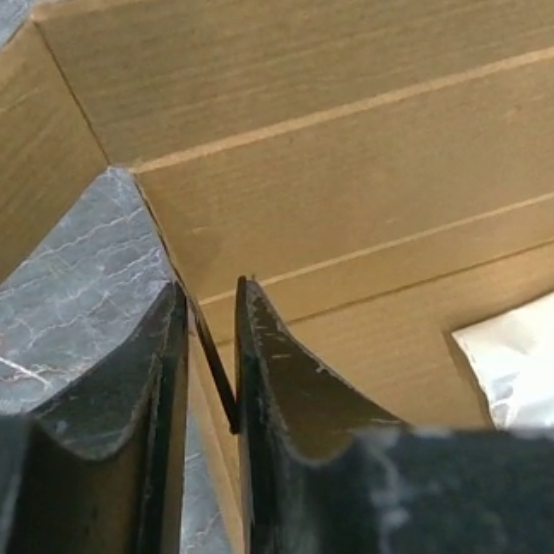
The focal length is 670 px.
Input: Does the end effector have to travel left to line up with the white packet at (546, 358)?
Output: No
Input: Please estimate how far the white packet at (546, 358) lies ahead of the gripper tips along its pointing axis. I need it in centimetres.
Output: Roughly 3.3 centimetres
